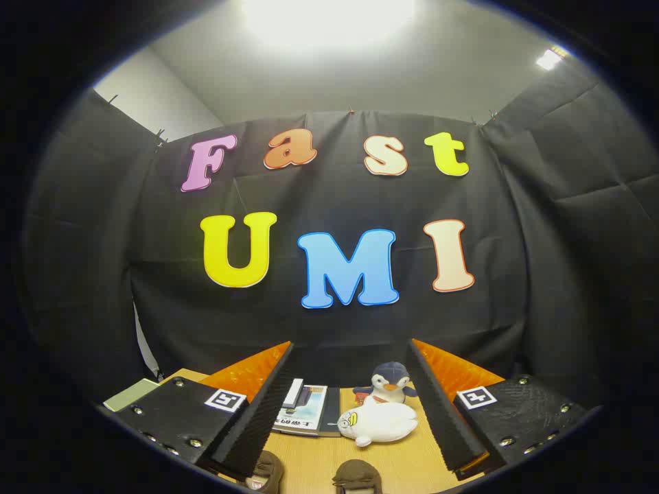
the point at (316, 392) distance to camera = 21.3 inches
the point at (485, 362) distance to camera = 23.9 inches
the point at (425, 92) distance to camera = 65.5 inches
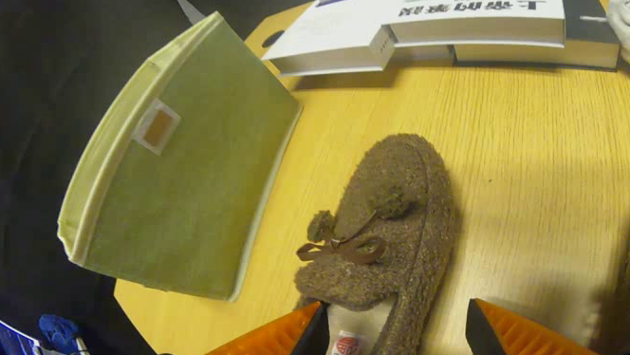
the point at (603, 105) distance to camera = 6.6 inches
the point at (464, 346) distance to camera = 6.3 inches
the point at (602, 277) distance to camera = 4.9 inches
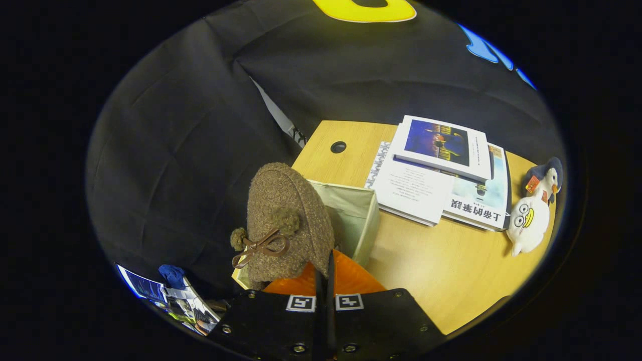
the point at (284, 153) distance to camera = 36.6 inches
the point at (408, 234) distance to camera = 13.3 inches
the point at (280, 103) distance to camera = 28.1 inches
